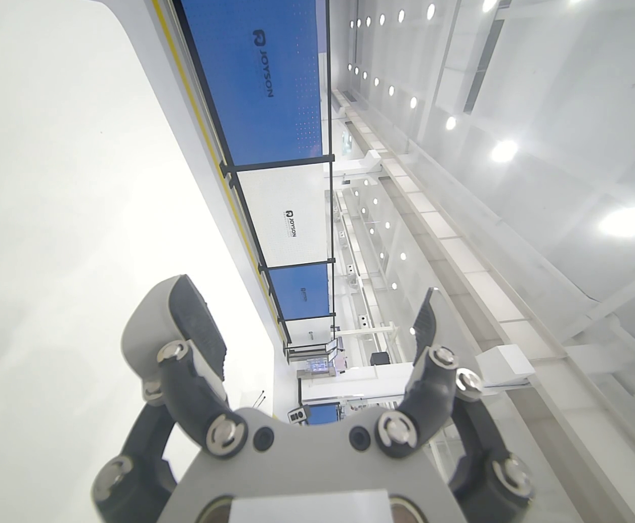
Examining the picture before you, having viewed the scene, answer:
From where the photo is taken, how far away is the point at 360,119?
7.473m

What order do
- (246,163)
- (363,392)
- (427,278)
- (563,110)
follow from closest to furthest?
1. (246,163)
2. (563,110)
3. (363,392)
4. (427,278)

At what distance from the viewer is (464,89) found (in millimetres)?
4006

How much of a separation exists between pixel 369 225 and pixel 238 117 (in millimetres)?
5273

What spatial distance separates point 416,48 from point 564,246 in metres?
5.063

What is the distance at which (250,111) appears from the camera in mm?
1992

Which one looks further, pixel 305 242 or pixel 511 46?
pixel 511 46

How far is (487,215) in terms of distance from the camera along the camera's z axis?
3773 mm

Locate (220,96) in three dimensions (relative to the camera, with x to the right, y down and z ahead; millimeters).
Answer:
(-784, -1332, 1910)

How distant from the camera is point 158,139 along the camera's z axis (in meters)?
0.345

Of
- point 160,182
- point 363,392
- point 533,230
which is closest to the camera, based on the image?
point 160,182

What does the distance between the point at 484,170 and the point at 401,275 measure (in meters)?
2.509

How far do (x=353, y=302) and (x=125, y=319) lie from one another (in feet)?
19.419

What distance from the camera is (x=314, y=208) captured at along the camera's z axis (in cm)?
226.6

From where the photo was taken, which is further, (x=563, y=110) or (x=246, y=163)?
(x=563, y=110)

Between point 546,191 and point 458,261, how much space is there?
133.7cm

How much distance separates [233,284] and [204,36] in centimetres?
204.0

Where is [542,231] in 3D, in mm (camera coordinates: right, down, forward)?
(2925, -390, 3026)

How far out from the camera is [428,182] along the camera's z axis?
5.070 m

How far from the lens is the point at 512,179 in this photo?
338.0 centimetres

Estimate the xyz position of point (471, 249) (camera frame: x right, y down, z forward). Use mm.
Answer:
(2540, -196, 3857)

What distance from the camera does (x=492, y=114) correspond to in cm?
355.8

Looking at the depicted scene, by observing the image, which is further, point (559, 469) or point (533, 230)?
point (533, 230)
